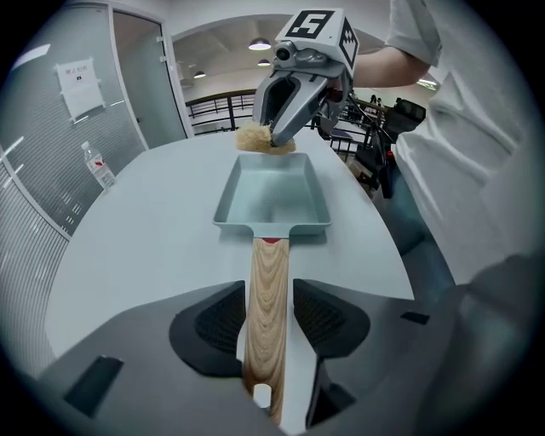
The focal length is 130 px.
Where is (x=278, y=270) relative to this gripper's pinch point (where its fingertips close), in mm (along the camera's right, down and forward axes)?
(1, -2, 10)

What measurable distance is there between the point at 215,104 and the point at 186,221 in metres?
2.475

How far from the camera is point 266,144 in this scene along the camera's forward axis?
0.133m

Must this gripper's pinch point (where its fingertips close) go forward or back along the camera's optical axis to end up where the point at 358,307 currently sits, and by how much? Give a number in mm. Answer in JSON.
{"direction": "back", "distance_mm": 67}

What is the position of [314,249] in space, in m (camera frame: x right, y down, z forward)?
(0.066, 0.047, 0.177)

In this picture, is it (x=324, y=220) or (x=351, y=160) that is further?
(x=351, y=160)

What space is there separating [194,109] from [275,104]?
8.459ft

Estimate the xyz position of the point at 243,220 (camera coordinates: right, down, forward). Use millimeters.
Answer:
(-43, 4, 209)

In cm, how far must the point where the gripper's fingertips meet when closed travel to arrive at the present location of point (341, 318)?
7.1

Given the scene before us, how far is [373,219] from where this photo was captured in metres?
0.208

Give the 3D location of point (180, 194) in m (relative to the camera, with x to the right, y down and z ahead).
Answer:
(-0.199, -0.052, 0.251)

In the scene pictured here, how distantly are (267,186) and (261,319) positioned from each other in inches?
8.88

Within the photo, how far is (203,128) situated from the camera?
173.5 cm

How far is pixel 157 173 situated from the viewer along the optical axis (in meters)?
0.315

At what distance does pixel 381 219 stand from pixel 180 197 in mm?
417

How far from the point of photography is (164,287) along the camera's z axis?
0.139m

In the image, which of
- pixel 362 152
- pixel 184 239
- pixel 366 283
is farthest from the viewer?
pixel 362 152

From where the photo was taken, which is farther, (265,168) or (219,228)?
(265,168)

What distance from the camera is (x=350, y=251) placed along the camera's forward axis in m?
0.173

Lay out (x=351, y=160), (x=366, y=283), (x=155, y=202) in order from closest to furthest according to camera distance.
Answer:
(x=366, y=283)
(x=155, y=202)
(x=351, y=160)

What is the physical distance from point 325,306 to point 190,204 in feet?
0.875

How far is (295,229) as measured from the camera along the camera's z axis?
6.67 inches

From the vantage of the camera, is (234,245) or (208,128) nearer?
(234,245)

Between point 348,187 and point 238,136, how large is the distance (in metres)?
0.252

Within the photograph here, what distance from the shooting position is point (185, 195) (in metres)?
0.248

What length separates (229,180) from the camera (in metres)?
0.225

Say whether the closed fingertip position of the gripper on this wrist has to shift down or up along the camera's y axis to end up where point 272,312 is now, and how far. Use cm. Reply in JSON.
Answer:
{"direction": "down", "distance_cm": 3.3}
